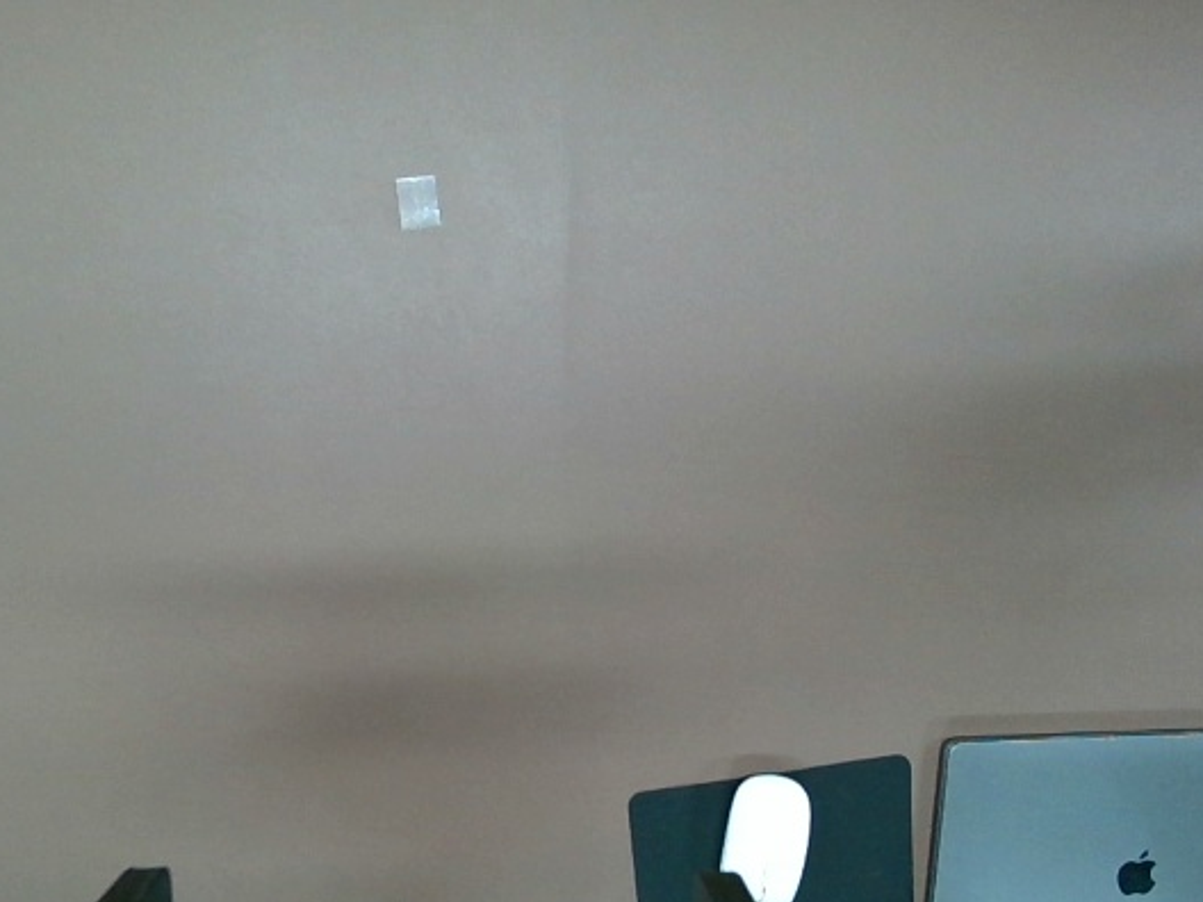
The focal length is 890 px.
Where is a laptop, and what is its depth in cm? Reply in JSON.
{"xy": [1071, 837], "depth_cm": 64.4}
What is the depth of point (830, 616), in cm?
60.7
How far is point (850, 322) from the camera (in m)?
0.566
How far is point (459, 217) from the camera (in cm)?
54.0
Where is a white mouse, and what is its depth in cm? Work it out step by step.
Pixel: (768, 825)
Edge pixels: (724, 836), (805, 852)
Apparent span = √((805 - 724)² + (852 - 836)²) = 83 px
Physical span ≈ 6.0 cm
Distance = focal length × physical span / apparent span = 890 × 6.0 / 83 = 64.3 cm
